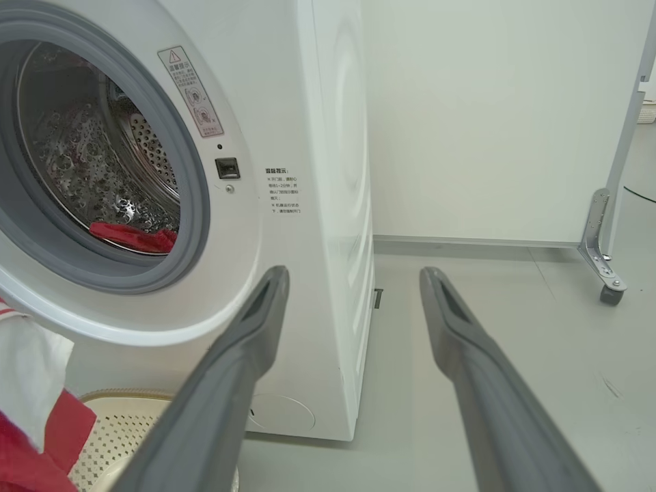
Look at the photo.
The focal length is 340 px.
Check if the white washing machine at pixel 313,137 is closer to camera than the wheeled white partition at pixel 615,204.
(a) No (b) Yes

(b)

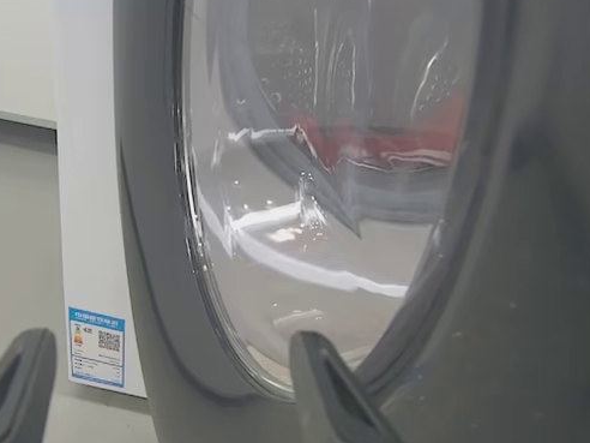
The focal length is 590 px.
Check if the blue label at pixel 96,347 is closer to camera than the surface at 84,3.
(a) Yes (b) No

(b)

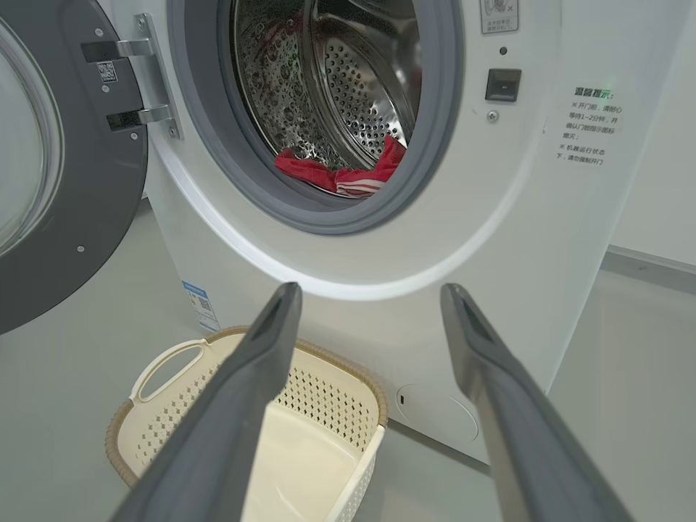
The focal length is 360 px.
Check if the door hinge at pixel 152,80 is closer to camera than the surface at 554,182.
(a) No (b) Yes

(a)

